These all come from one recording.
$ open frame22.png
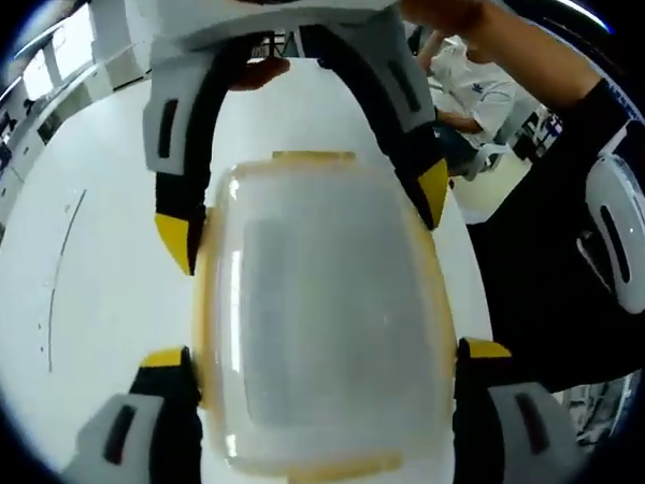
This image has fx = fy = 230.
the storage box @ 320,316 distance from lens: 18.5 cm
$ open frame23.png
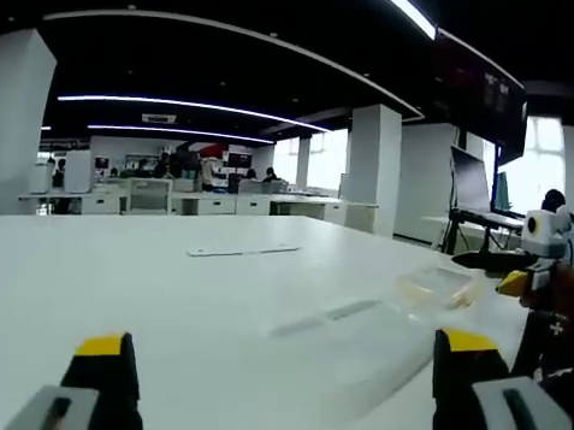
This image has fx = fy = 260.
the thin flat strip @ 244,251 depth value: 62.0 cm
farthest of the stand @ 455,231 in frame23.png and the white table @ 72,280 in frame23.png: the stand
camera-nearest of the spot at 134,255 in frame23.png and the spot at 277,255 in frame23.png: the spot at 134,255 in frame23.png
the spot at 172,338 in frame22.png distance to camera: 15.6 cm
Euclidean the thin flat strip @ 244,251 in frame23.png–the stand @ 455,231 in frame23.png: 85.3 cm
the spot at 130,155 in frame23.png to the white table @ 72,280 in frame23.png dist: 657.0 cm
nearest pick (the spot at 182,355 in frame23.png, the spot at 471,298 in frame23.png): the spot at 182,355 in frame23.png
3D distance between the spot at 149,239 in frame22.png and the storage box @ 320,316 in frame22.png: 19.6 cm
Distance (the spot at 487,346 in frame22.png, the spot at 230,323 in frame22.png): 18.3 cm
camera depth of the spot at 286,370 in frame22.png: 16.1 cm
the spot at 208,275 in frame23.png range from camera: 44.4 cm
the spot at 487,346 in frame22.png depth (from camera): 7.7 cm
